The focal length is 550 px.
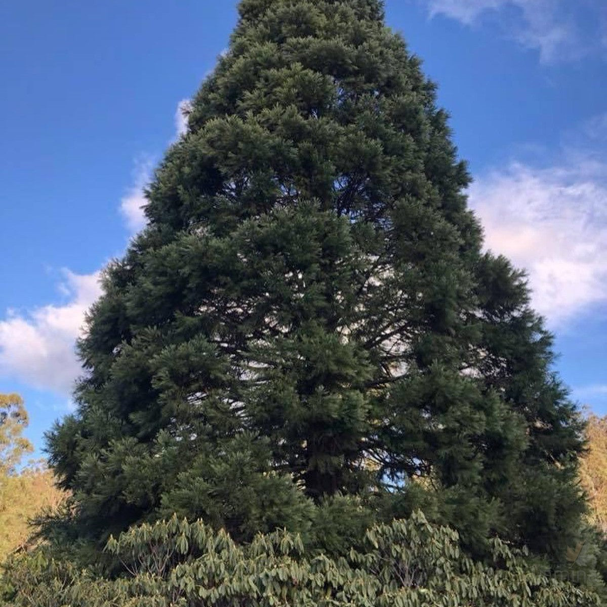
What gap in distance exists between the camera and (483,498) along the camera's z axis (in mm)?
6492

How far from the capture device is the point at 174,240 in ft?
28.7

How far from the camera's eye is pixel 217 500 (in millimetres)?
5848

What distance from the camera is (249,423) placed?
682 centimetres

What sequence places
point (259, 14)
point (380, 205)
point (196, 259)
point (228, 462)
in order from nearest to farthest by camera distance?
point (228, 462)
point (196, 259)
point (380, 205)
point (259, 14)

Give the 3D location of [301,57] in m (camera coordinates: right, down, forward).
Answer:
(-0.03, -4.16, 9.35)

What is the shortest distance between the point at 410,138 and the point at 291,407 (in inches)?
191

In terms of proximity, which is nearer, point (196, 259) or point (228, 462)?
point (228, 462)

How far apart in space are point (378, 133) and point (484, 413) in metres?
4.50

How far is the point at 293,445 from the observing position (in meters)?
6.96

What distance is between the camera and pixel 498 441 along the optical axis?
7117 mm

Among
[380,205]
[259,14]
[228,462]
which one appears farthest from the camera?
[259,14]

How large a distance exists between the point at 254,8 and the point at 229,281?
6767mm

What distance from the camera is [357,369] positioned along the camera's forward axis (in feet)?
22.2

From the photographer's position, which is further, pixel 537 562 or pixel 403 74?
pixel 403 74

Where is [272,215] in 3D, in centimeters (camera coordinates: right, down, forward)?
(-45, -128, 799)

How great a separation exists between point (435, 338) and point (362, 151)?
3.01 metres

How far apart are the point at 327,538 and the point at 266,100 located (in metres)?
6.51

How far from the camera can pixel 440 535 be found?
546 centimetres

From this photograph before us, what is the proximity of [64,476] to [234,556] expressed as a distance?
4.39 meters

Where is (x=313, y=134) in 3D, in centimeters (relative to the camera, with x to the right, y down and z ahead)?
(15, -256, 838)

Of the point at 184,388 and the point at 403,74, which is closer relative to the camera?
the point at 184,388

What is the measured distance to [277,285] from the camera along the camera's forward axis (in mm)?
7273
